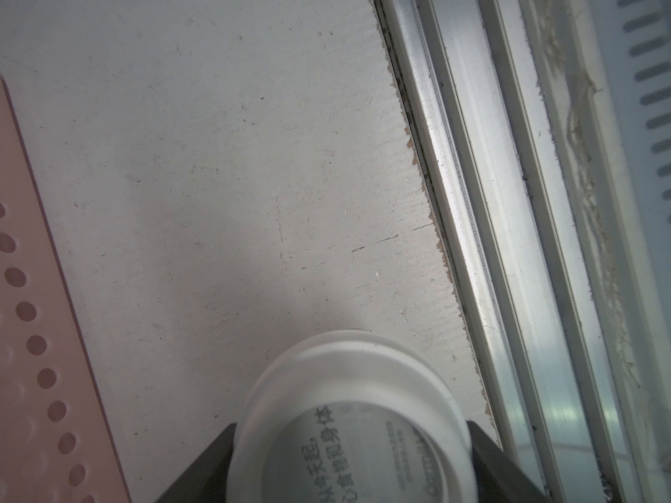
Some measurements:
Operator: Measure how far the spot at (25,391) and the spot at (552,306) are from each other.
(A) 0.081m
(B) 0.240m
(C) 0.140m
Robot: (B)
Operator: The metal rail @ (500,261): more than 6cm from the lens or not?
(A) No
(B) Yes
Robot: (B)
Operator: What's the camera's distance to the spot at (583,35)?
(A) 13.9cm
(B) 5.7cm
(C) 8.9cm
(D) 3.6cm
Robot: (A)
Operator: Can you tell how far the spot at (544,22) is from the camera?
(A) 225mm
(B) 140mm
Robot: (B)
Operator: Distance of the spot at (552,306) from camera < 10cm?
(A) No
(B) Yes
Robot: (A)
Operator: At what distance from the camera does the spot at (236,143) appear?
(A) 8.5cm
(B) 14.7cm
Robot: (B)
